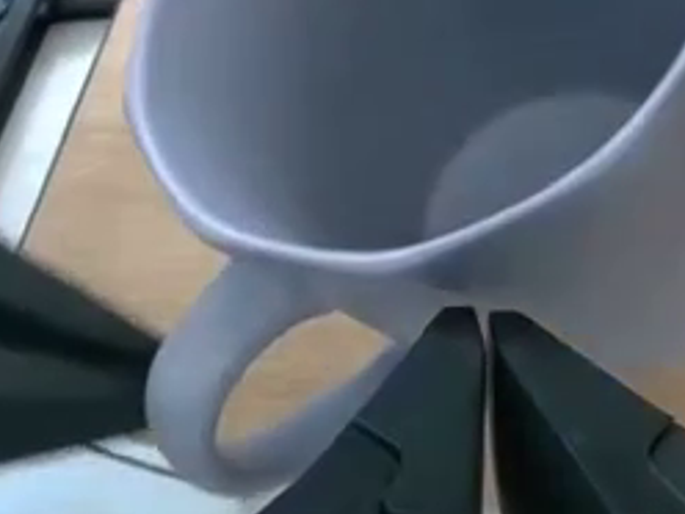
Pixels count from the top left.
what is distance of pixel <457, 64> to the camera
Report lengths in centimetres. Answer: 17.9
How far back from the lens is pixel <263, 388>, in centimetres? Answer: 22.4
Between pixel <197, 283> and pixel <421, 385>, how far is it, in centimetres? Answer: 17.0
Can you see whether pixel <506, 131> or pixel <421, 385> is farther from the camera? Answer: pixel <506, 131>
Checking: how far is pixel <274, 183> from my camera right now, in centimetres? Answer: 15.6
